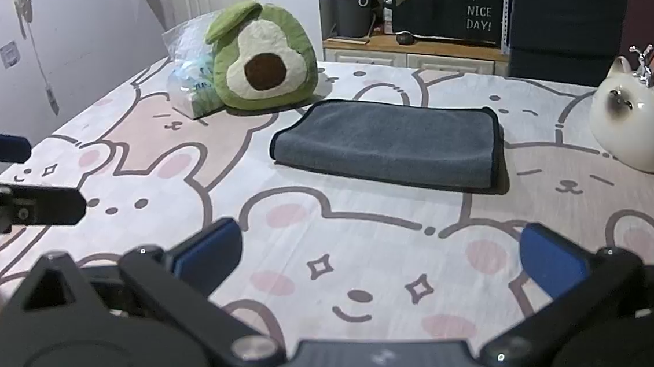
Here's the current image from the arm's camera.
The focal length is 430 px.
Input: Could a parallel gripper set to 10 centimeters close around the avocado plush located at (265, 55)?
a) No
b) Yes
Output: a
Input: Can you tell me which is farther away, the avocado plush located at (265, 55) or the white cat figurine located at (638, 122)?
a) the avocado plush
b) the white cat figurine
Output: a
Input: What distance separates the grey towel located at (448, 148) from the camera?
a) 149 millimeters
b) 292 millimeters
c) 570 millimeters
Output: c
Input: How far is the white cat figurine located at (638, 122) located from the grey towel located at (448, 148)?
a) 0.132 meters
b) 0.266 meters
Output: b
